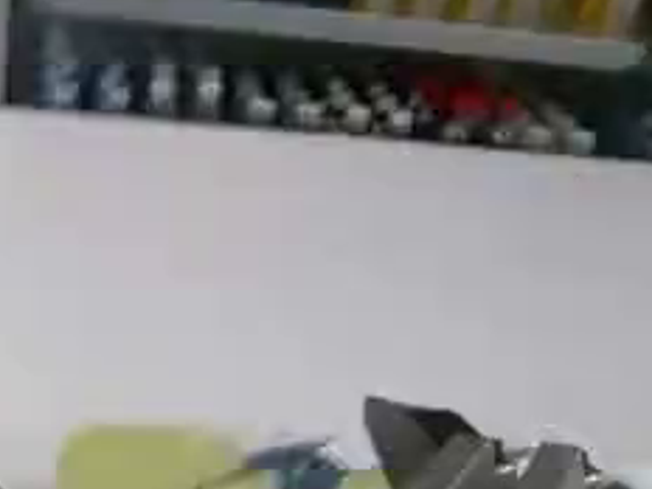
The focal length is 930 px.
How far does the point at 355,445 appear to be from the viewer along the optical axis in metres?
0.335

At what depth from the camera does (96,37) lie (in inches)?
57.27

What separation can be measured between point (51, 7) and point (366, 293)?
93.2 centimetres

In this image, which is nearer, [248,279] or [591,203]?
[248,279]

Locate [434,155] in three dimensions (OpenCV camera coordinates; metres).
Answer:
(0.067, -0.059, 0.634)

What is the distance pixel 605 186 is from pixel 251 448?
390 millimetres

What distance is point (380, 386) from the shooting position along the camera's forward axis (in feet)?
1.216

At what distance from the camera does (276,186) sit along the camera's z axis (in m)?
0.534

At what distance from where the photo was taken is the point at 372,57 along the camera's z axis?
1.587 meters

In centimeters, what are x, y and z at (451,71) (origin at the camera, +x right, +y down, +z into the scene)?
(19.1, -27.6, 153.3)

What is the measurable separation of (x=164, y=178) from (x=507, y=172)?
0.755 ft

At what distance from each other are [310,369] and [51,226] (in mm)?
150

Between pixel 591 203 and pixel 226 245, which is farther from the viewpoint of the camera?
pixel 591 203

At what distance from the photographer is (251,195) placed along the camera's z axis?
20.24 inches

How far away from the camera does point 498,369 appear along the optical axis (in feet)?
1.317

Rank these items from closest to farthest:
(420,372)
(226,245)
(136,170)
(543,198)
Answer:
1. (420,372)
2. (226,245)
3. (136,170)
4. (543,198)

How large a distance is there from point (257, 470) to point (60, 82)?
1.128 m

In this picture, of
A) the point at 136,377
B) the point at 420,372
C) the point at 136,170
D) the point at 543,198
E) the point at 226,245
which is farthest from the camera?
the point at 543,198

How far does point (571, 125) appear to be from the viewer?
1.555 m

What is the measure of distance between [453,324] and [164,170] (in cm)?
19.1

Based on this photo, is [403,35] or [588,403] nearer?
[588,403]

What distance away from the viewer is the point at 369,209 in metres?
0.529

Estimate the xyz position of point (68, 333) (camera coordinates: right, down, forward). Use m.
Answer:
(-0.101, 0.035, 0.356)
